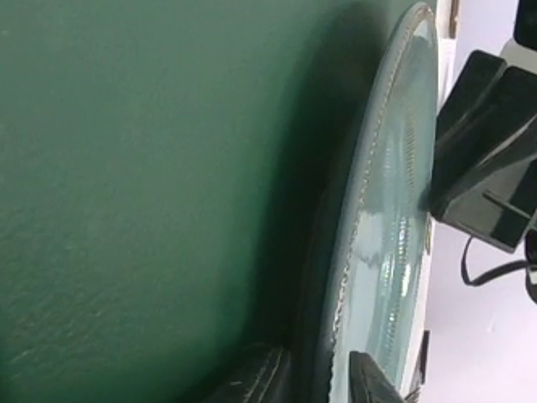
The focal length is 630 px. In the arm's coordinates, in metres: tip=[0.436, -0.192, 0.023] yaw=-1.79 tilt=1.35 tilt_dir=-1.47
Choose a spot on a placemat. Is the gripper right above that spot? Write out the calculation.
Placemat: at (136, 138)
Where the gripper would land: (312, 355)
Error right in the picture ≈ -0.031 m
Error up in the picture ≈ 0.063 m
Picture right, in the arm's axes = (cos(yaw), sin(yaw)) = (cos(-1.79), sin(-1.79)) = (-0.217, -0.976)
Picture up, in the arm's axes = (-sin(yaw), cos(yaw)) = (0.976, -0.217)
Move = error right × picture right + error up × picture up = -0.031 × (-0.217, -0.976) + 0.063 × (0.976, -0.217) = (0.068, 0.017) m
New position = tip + move = (0.436, -0.192) + (0.068, 0.017) = (0.504, -0.175) m
Distance to move = √(0.068² + 0.017²) = 0.070 m
Lined up (within 0.02 m)? 0.070 ≥ 0.02, so no
